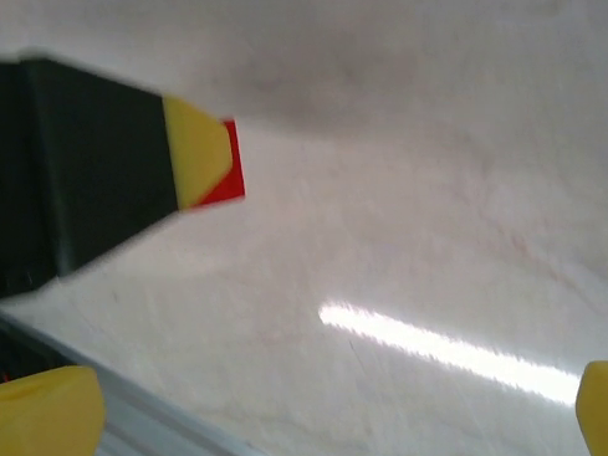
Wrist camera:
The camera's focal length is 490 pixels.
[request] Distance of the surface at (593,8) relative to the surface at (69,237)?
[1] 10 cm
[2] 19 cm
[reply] 2
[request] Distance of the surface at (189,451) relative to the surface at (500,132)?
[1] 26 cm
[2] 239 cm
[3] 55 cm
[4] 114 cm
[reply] 1
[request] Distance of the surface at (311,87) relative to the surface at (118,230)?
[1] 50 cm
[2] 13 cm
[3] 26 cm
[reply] 2
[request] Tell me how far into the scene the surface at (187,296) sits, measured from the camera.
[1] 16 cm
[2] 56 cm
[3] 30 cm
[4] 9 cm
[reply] 3
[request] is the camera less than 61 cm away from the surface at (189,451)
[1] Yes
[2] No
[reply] 1
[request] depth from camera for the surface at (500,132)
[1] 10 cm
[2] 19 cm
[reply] 2
